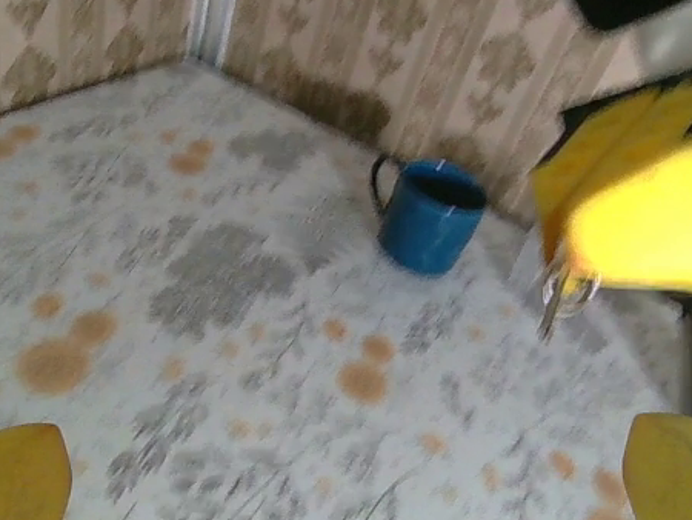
Operator: Okay, how far behind the point at column 508, row 517 does the point at column 257, row 305 sit? Reply in plain English.
Robot: Roughly 0.084 meters farther from the camera.
Operator: Identify whichever of the blue cup at column 429, row 214 and the point at column 651, row 500 lies farther from the camera. Reply in plain English.
Robot: The blue cup at column 429, row 214, by depth.
Operator: Which is closest to the camera between the point at column 320, row 443 and the point at column 288, row 305? Reply in plain English.
Robot: It's the point at column 320, row 443.
Operator: What is the depth value of the point at column 322, row 286? Reply in plain English.
Robot: 0.540 meters from the camera.
Operator: how far is it the blue cup at column 429, row 214 to the point at column 322, row 286
Reply in plain English.
Robot: Approximately 0.116 meters.
Operator: At what distance from the camera does the point at column 339, row 228 appear? Reply in plain English.
Robot: The point at column 339, row 228 sits about 0.615 meters away.
Operator: I need the actual distance from the point at column 651, row 500 to the point at column 288, row 305, not the on-screen one. Reply in plain English.
Robot: About 0.430 meters apart.
